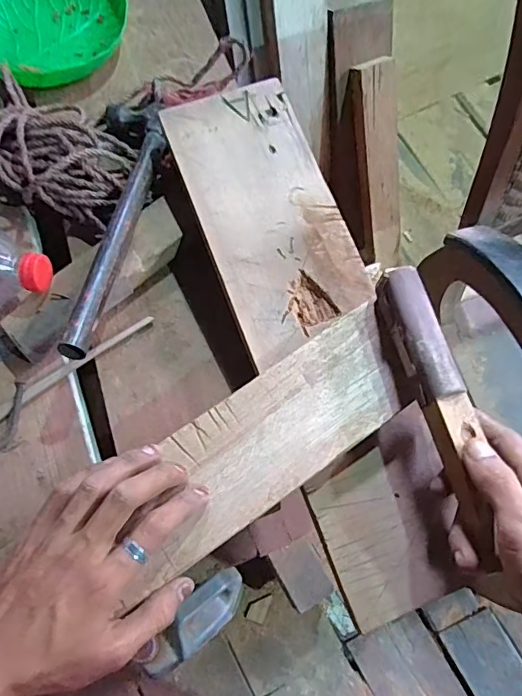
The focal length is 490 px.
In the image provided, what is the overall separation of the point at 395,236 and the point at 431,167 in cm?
33.9

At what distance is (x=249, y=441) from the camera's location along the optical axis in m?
0.355

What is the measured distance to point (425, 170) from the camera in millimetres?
1380

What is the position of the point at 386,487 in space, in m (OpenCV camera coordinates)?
(0.095, 0.106, 0.363)

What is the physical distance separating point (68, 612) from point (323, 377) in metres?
0.229

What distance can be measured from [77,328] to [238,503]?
0.580ft

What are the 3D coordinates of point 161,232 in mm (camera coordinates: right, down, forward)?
(-90, -102, 468)

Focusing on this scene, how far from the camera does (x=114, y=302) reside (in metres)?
0.449

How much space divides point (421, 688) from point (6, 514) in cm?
88.6

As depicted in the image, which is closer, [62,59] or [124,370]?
[124,370]

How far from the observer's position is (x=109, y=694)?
87.6cm

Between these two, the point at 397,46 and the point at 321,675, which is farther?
the point at 397,46

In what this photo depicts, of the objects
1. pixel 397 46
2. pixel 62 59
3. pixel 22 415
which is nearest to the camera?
pixel 22 415

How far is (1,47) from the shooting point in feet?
2.014

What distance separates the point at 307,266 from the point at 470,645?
0.883 meters

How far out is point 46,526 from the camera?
0.309 m

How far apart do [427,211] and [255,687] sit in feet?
3.929

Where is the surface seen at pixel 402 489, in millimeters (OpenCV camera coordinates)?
(108, 108, 361)

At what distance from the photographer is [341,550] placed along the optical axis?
1.133 ft

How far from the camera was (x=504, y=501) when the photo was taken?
0.277 m

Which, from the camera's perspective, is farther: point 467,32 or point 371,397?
point 467,32

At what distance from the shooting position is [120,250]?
431mm

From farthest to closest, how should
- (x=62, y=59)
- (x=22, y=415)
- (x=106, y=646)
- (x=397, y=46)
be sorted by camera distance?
(x=397, y=46)
(x=62, y=59)
(x=22, y=415)
(x=106, y=646)
